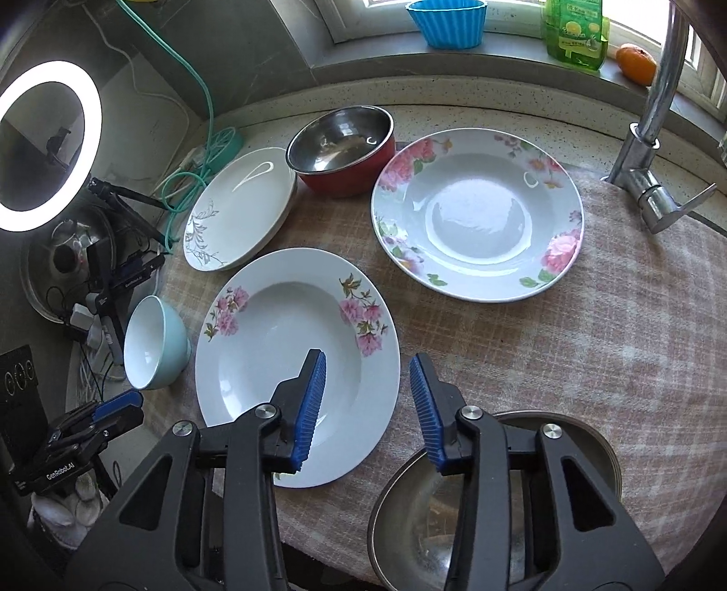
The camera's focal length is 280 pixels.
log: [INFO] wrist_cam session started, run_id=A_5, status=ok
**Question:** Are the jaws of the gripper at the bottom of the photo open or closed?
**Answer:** They are open.

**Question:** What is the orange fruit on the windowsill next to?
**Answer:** It is next to a green bottle.

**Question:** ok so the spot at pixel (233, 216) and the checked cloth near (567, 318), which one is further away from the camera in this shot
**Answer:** The spot at pixel (233, 216).

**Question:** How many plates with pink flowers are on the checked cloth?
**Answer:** There are two plates with pink flowers.

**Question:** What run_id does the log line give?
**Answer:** A_5

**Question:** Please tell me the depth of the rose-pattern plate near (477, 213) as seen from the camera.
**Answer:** ~230 millimetres.

